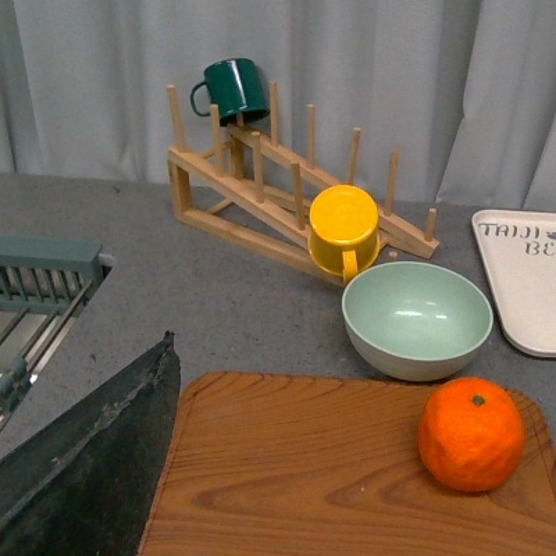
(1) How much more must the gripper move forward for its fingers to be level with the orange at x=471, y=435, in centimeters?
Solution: About 18.1 cm.
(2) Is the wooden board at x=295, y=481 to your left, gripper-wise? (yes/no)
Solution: yes
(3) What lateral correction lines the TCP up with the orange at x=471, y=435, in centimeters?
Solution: Probably 6.7 cm right.
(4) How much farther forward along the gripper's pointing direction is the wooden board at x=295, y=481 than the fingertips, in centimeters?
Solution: 18.9 cm along the approach axis.
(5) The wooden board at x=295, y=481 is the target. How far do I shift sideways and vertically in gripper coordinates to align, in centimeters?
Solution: You'd move 5.3 cm left and 27.4 cm down.
